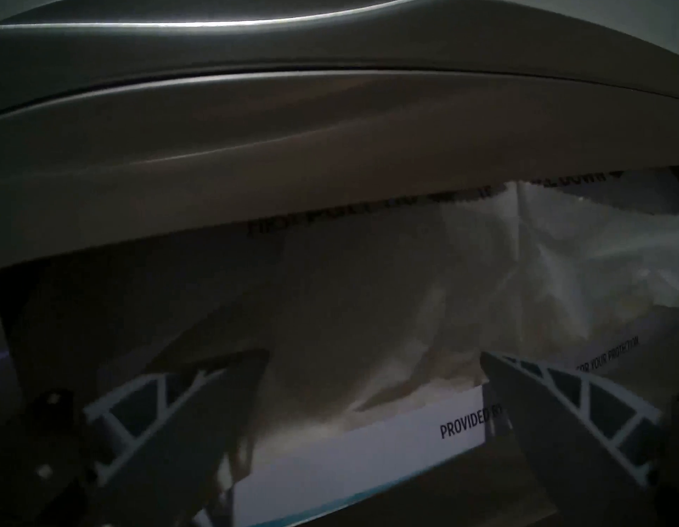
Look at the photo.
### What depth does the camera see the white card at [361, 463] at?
10.2cm

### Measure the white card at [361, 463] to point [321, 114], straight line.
10.0cm

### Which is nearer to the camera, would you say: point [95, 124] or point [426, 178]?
point [95, 124]

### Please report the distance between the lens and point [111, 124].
6.7cm

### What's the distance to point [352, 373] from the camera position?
10.4cm

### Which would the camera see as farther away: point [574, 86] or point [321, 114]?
point [574, 86]

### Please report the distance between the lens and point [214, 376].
8.7cm

